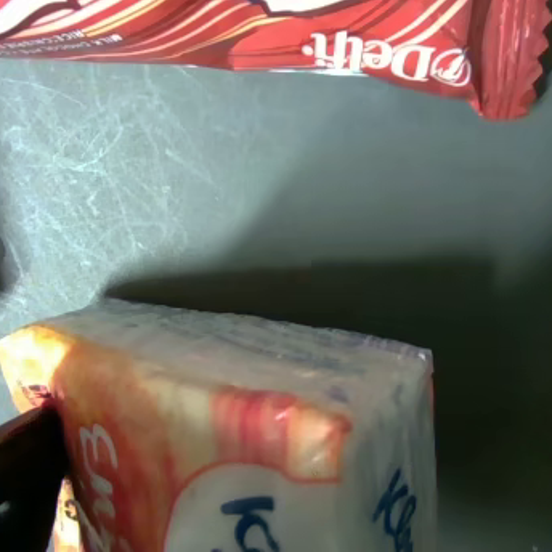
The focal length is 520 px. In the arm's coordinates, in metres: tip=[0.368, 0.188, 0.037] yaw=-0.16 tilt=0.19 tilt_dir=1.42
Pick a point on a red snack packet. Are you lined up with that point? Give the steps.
Red snack packet: at (437, 32)
Where the gripper would land: (311, 404)
Gap right in the picture ~ 0.017 m
Gap up in the picture ~ 0.071 m
Picture right, in the arm's axes = (cos(yaw), sin(yaw)) = (cos(-0.16), sin(-0.16)) = (0.987, -0.159)
Picture up, in the arm's axes = (-sin(yaw), cos(yaw)) = (0.159, 0.987)
Move = gap right * picture right + gap up * picture up = 0.017 * (0.987, -0.159) + 0.071 * (0.159, 0.987) = (0.028, 0.067) m
Goal = tip + move = (0.368, 0.188) + (0.028, 0.067) = (0.396, 0.255) m
Length of the move = sqrt(0.028**2 + 0.067**2) = 0.073 m
Lined up (within 0.02 m)? 0.073 >= 0.02, so no
